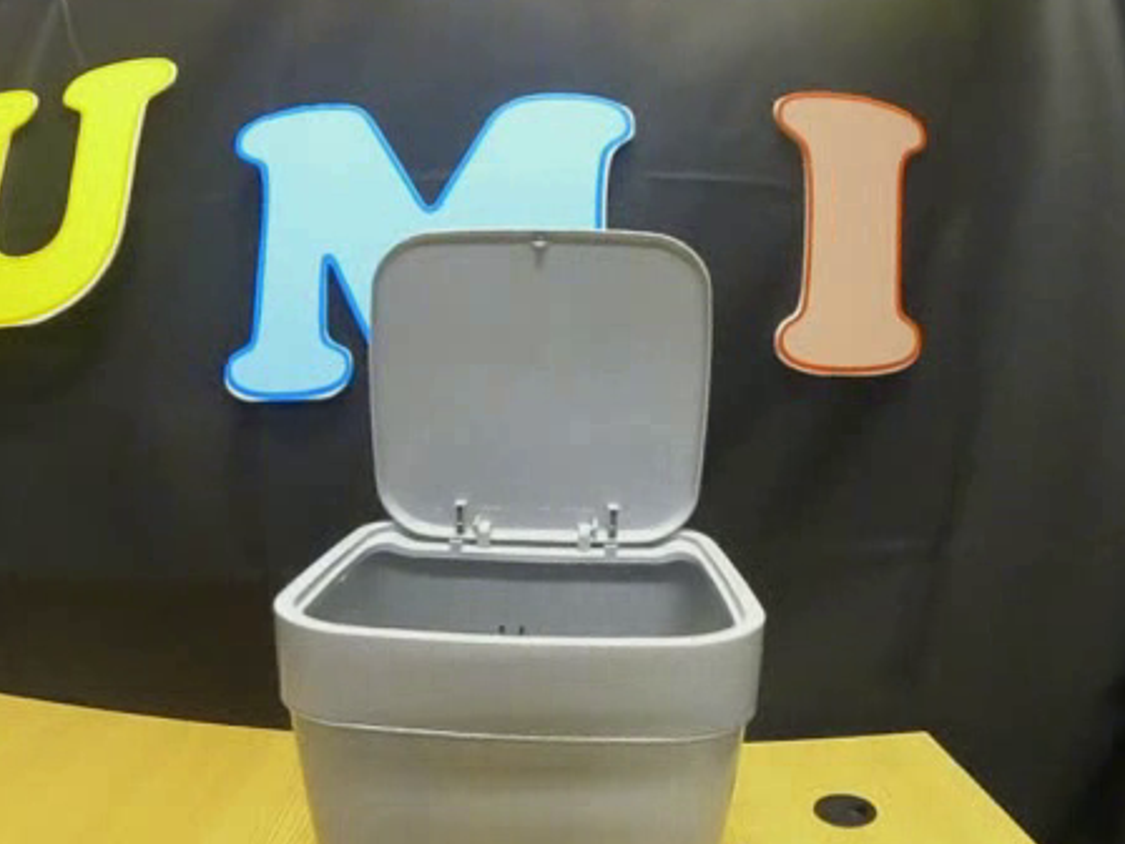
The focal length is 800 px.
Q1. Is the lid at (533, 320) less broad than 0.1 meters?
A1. no

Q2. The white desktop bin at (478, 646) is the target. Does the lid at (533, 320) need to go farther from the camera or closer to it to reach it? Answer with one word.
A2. closer

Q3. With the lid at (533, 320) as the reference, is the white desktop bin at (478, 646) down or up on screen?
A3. down

